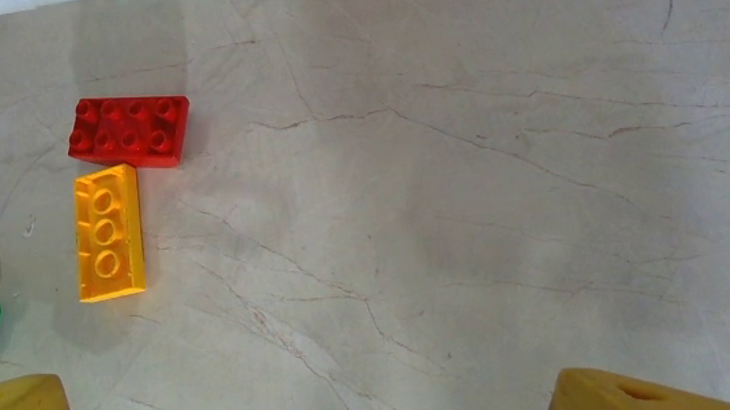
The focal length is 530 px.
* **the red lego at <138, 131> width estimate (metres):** 0.033
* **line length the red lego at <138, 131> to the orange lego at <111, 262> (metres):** 0.066
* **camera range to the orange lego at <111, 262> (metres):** 0.256
